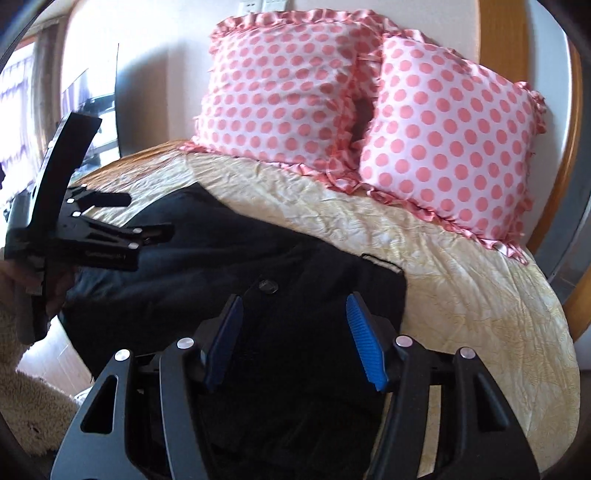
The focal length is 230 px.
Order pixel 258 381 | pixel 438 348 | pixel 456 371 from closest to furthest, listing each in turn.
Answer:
pixel 456 371 → pixel 258 381 → pixel 438 348

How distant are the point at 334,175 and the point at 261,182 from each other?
0.14 meters

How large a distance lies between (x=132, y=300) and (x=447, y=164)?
1.632 feet

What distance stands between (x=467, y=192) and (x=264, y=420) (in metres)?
0.45

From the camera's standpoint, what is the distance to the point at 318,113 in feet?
1.41

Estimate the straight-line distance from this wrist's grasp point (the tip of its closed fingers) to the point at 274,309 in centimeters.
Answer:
5.0

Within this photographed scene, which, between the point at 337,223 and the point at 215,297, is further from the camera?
the point at 337,223

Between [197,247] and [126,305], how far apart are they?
3.90 inches

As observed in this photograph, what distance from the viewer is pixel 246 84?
1.488 ft

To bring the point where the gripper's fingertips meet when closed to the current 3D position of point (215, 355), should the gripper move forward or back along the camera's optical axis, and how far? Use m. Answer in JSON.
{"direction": "back", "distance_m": 0.059}

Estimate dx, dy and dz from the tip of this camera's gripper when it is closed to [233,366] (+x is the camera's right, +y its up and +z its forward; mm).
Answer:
(-44, -52, 9)

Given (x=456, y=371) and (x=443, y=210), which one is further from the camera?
(x=443, y=210)

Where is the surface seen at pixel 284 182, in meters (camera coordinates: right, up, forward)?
(-0.020, 0.112, 0.430)

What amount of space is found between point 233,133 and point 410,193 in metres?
0.43

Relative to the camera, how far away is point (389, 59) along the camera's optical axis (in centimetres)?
33.0

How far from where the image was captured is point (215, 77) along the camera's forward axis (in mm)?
486

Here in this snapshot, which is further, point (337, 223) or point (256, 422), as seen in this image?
point (337, 223)

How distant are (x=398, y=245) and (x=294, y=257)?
0.17 m

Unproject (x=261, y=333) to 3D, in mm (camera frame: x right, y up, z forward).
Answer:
(-25, -69, 157)

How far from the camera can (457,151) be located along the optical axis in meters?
0.31

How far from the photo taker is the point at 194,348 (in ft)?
0.23

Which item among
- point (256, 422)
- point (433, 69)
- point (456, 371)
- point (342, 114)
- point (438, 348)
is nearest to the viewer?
point (456, 371)

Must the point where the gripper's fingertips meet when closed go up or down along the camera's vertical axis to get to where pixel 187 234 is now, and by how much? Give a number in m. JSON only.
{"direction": "up", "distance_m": 0.043}

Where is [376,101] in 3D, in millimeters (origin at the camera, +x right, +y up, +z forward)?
(179, 303, 409)

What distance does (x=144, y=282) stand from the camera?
0.625 ft

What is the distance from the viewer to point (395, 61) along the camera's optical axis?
0.32 m

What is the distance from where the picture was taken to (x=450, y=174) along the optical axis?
1.079 ft
